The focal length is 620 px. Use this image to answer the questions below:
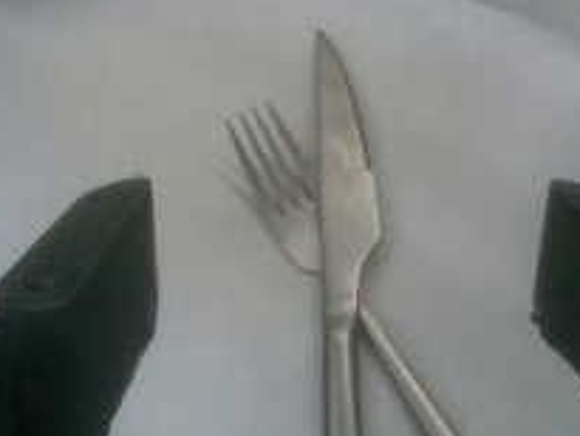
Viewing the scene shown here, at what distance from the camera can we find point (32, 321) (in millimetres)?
67

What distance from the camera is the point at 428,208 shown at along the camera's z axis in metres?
0.22

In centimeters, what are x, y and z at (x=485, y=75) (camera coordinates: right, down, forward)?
(7.7, -5.6, 23.8)

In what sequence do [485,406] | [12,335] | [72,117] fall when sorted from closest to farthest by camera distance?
[12,335] < [485,406] < [72,117]

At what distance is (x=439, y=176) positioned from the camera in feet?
0.73

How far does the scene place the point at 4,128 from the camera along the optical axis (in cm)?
25.9

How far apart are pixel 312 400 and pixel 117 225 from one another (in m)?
0.13

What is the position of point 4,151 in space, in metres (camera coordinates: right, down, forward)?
(-0.119, -0.028, 0.254)

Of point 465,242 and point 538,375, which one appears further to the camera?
point 465,242

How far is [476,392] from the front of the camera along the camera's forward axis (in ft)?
0.62

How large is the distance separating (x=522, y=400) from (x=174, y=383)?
10.8 centimetres

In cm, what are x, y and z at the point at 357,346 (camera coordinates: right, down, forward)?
(2.1, 4.0, 19.4)

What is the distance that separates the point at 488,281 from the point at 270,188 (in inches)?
3.27

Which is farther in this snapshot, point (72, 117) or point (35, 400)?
point (72, 117)

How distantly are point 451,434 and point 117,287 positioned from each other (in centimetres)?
13.4

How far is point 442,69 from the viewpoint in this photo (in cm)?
24.2

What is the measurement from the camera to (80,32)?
0.915ft

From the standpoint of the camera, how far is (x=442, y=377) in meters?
0.19

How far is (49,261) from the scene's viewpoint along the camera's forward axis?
75 mm

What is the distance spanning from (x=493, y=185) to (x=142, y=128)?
13.8 centimetres

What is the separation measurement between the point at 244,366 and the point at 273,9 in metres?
0.16

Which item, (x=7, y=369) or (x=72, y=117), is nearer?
(x=7, y=369)

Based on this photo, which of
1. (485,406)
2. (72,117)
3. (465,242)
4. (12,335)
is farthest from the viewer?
(72,117)
